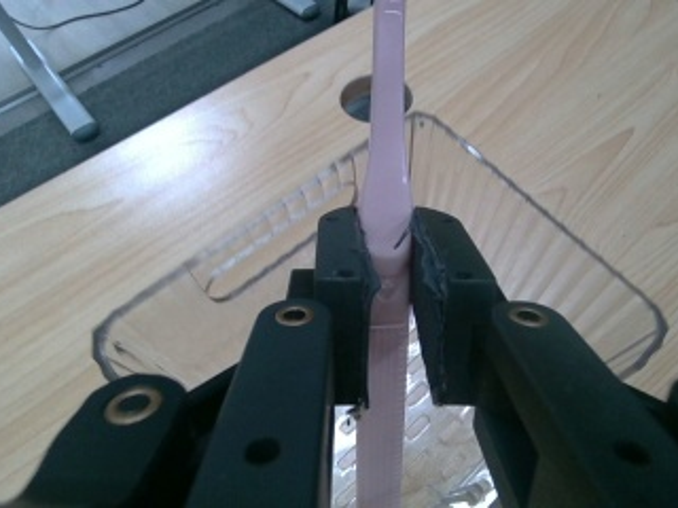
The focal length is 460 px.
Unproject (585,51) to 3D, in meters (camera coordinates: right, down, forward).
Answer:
(0.177, -0.145, 0.321)

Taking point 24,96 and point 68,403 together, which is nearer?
point 68,403

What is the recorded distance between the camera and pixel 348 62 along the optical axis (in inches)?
13.13

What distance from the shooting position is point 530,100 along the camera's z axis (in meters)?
0.300

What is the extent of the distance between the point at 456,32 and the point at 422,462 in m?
0.302

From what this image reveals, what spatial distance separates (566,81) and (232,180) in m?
0.234

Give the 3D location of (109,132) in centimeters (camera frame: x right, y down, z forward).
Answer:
(-59.0, -31.3, 119.9)

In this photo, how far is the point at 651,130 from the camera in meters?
0.279

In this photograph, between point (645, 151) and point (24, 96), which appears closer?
point (645, 151)

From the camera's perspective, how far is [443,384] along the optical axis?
0.084 m

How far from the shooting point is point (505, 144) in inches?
11.08

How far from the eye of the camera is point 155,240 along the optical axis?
0.861 ft

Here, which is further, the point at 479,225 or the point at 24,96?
the point at 24,96

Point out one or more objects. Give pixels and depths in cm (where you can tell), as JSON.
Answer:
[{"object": "pink toothbrush", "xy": [386, 159], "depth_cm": 9.6}, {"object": "clear box", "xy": [585, 276]}]

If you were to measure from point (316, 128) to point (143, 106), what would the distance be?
3.665 feet

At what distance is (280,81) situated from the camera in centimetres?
32.7

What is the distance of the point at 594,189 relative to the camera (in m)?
0.259

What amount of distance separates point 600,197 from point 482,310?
8.64 inches
